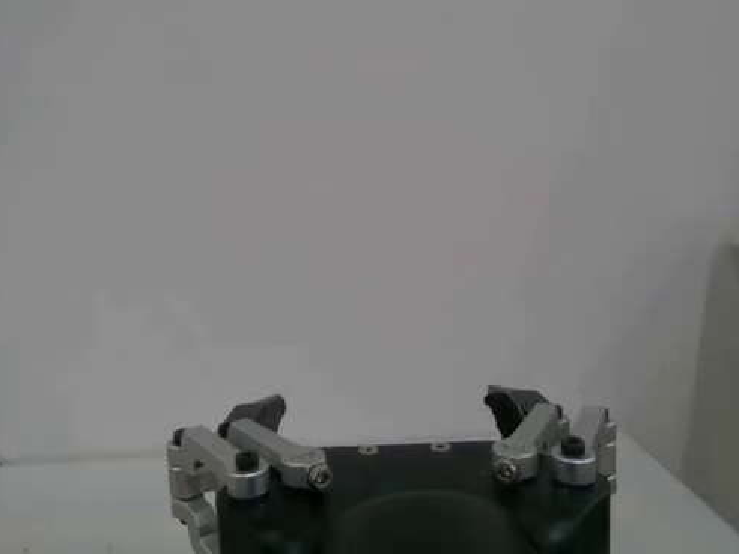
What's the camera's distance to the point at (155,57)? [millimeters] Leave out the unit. 496
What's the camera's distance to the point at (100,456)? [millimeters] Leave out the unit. 566
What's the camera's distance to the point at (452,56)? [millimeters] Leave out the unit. 496
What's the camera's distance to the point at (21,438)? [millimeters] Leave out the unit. 555
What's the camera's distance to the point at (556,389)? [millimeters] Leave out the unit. 553
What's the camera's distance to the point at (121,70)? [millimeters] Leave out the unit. 497
